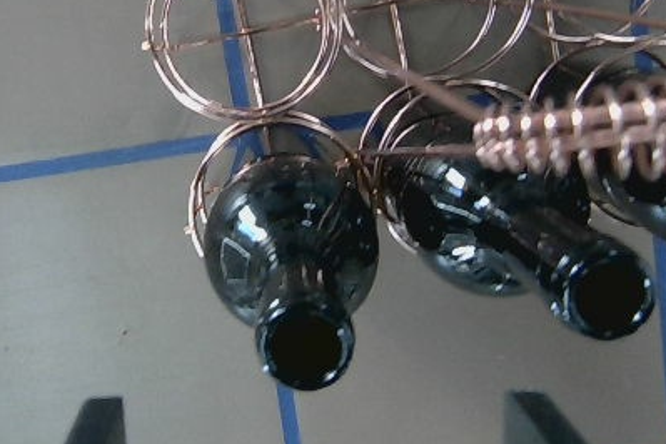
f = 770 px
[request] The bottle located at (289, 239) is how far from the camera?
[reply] It's about 26.7 cm away.
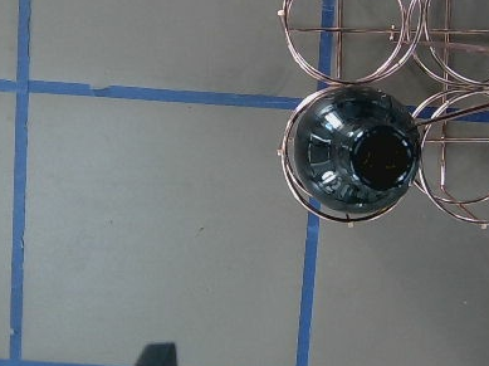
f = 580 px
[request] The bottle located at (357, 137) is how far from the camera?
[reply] It's about 22.5 cm away.
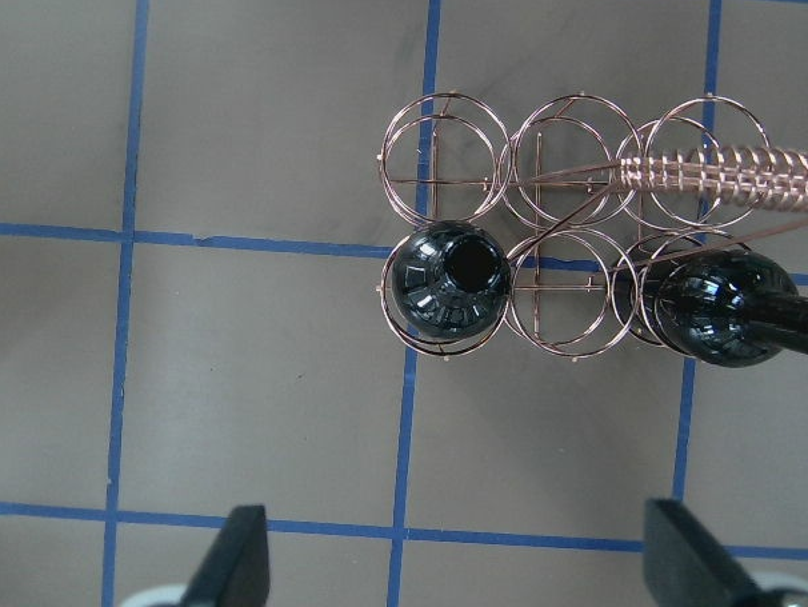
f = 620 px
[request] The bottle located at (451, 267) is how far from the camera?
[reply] It's about 26.7 cm away.
